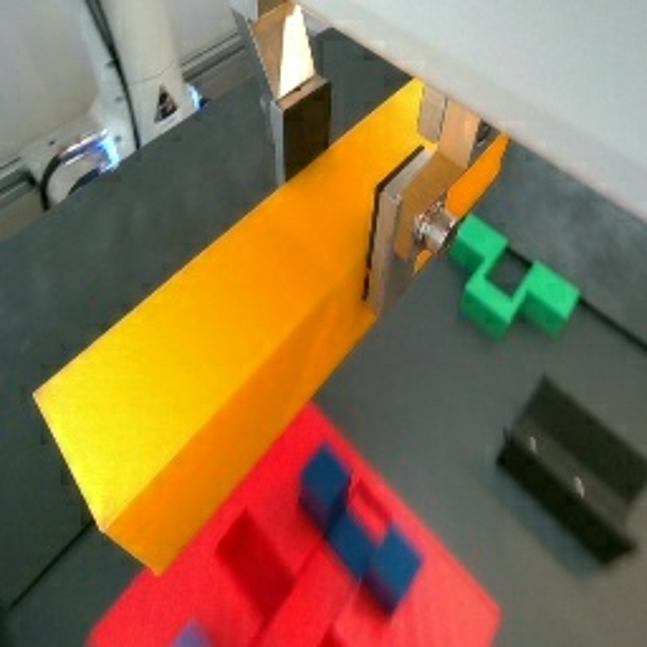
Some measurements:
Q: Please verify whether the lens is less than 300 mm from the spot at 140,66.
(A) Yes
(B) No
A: B
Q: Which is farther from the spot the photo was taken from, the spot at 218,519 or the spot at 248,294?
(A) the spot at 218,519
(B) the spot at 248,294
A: A
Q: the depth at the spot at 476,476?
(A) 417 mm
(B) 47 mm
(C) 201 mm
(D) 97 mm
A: A
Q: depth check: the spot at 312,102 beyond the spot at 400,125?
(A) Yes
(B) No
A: B
